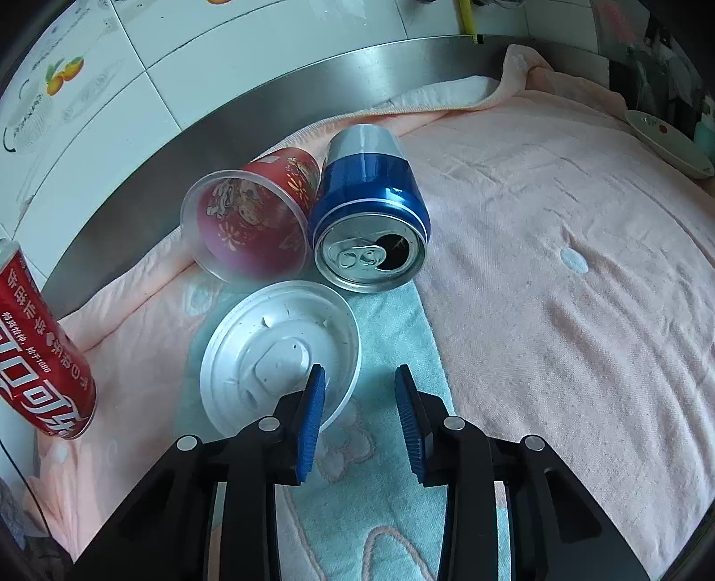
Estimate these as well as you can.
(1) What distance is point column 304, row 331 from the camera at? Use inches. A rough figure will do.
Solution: 6
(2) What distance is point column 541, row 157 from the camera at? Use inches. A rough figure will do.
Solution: 7
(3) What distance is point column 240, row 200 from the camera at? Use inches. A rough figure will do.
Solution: 8
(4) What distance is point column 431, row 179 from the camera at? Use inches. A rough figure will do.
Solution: 8
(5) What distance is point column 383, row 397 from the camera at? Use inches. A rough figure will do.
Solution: 5
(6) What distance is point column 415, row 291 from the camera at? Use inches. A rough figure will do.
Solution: 6
